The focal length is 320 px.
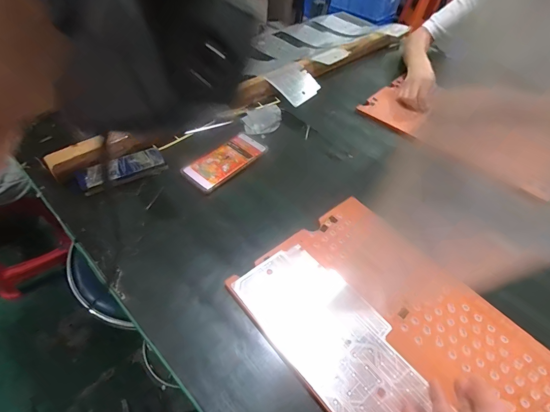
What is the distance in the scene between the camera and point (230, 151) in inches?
24.52

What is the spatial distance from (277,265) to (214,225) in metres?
0.122

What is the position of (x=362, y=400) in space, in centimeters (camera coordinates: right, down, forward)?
(10.1, 22.5, 36.2)

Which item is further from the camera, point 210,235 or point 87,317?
point 87,317

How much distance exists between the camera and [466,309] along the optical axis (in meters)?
0.449

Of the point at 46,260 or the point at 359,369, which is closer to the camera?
the point at 359,369

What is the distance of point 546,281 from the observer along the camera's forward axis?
1.601 ft

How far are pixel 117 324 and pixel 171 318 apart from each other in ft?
0.503

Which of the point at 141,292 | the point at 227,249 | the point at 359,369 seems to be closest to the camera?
the point at 359,369

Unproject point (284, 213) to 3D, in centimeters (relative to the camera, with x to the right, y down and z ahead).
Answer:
(1.5, 1.4, 53.3)

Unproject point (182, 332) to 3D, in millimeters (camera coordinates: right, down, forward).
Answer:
(-120, 165, 409)

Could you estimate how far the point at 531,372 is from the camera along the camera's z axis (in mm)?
395

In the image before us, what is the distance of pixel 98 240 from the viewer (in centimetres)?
48.3

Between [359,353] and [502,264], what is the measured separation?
319mm

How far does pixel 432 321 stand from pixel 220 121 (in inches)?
22.12

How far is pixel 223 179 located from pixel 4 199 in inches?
31.20

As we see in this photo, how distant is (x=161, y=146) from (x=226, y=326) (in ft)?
1.293

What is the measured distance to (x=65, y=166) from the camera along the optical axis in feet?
1.806

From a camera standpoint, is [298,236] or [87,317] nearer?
[298,236]

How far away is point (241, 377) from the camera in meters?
0.378

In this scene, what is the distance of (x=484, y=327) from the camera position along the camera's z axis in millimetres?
433

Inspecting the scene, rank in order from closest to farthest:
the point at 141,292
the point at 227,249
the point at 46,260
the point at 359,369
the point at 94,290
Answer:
the point at 359,369, the point at 141,292, the point at 227,249, the point at 94,290, the point at 46,260

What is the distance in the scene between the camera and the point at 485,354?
40.8 cm
